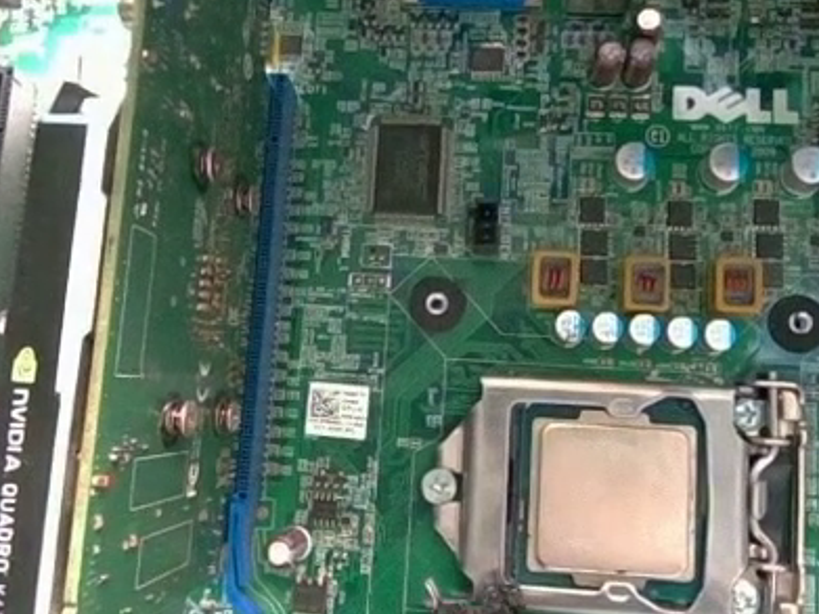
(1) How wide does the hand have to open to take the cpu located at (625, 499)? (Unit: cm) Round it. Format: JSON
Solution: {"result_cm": 3}
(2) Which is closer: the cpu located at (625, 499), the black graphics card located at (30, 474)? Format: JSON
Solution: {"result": "black graphics card"}
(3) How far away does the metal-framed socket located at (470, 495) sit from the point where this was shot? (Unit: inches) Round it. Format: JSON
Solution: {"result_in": 7}
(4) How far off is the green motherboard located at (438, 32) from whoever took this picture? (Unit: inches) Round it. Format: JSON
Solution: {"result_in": 7}
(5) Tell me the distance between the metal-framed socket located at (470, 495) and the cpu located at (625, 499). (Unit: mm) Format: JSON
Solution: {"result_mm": 30}
